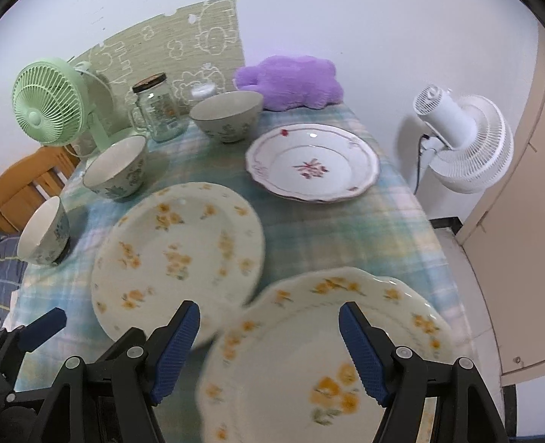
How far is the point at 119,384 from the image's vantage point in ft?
0.157

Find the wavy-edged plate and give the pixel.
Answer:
[320,368]

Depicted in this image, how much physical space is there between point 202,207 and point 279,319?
157 millimetres

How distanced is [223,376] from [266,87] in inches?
18.87

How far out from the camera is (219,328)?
166 mm

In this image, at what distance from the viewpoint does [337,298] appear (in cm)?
18.5

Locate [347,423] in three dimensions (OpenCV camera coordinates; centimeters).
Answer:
(6.3, 16.1, 12.9)

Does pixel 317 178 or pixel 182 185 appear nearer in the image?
pixel 182 185

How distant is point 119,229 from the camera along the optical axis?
0.247 m

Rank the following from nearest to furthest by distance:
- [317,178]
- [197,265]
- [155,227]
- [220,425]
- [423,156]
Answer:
[220,425], [197,265], [155,227], [317,178], [423,156]

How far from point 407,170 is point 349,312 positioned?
81.9cm

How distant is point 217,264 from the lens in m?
0.230

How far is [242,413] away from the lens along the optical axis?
0.137 m

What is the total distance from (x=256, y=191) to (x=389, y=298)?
0.205 metres

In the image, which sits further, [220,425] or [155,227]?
[155,227]

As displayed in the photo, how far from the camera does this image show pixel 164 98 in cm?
37.2

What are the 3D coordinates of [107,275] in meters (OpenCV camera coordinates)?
(-0.186, 0.056, 0.209)

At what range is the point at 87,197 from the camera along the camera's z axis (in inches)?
14.12
